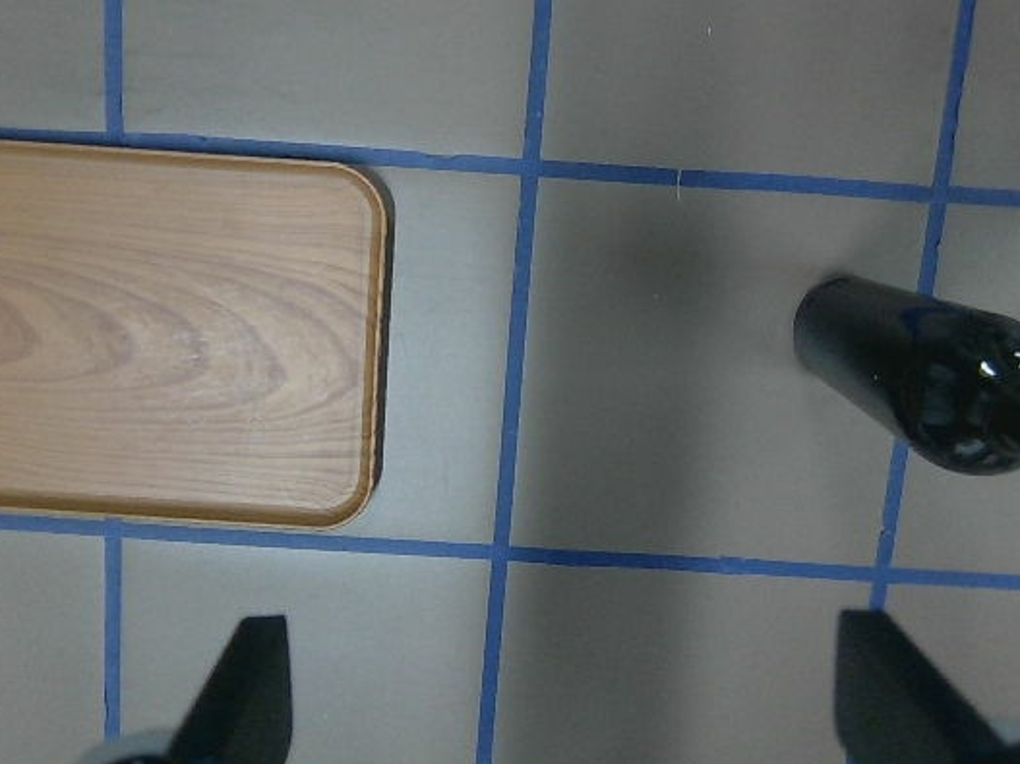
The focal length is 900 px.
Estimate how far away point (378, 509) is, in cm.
55.6
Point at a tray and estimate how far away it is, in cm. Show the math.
Pixel: (109, 329)
Edges: (107, 512), (130, 151)
Apparent span = sqrt((130 - 107)^2 + (512 - 151)^2) = 362 px
Real span: about 22.1 cm
Distance = focal length * real span / apparent span = 900 * 22.1 / 362 = 54.9 cm
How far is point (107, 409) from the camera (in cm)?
54.3
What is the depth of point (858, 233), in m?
0.53
